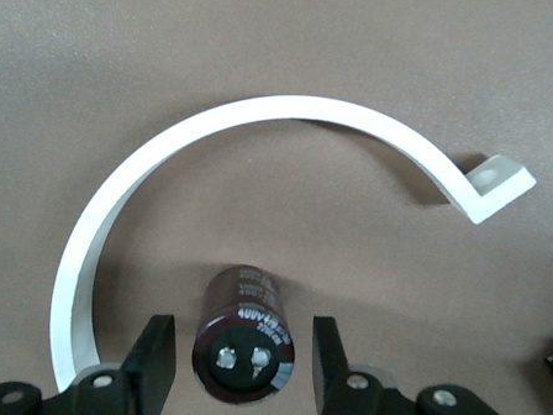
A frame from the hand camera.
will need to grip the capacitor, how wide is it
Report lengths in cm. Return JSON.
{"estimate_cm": 2.7}
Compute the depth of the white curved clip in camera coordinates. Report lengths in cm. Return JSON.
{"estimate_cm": 15.0}
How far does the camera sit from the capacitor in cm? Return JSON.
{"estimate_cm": 13.6}
